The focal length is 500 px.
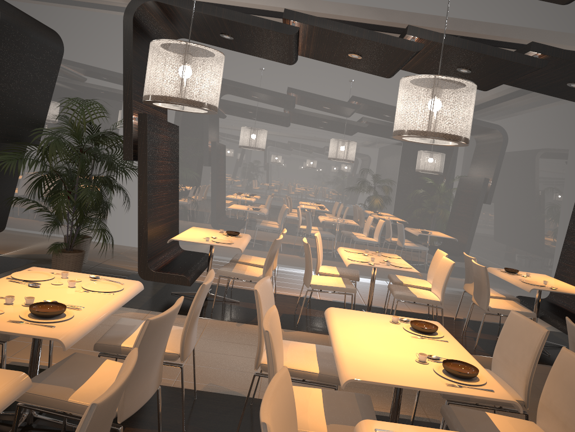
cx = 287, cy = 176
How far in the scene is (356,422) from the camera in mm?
2301

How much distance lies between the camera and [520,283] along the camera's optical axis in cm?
539

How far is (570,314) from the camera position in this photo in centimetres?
567

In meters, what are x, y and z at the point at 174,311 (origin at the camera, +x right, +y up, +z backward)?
(-0.54, -0.64, -2.37)

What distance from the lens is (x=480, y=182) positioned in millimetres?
7959

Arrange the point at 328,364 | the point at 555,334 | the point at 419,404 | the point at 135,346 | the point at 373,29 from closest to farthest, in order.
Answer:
the point at 135,346
the point at 328,364
the point at 419,404
the point at 555,334
the point at 373,29

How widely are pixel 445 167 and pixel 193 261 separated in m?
4.39

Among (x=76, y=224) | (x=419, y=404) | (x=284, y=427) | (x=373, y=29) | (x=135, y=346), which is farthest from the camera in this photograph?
(x=373, y=29)

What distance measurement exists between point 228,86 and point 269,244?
8.57 ft

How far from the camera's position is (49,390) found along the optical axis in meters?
2.20

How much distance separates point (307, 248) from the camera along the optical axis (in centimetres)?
516

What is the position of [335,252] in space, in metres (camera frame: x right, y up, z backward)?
(0.77, -1.22, -7.99)

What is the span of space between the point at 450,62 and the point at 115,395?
198 inches

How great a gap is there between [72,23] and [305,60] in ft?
12.4

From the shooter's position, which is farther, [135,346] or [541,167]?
[541,167]

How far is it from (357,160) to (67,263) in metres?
4.51

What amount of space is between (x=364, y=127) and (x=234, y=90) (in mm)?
2164

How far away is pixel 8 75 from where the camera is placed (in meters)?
5.39

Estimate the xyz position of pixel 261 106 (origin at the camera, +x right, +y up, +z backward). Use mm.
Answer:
(-420, 1136, -7979)

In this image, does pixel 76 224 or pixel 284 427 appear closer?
pixel 284 427

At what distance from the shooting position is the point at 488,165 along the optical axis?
26.1 feet

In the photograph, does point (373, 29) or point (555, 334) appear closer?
point (555, 334)

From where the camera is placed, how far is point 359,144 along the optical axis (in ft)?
26.2
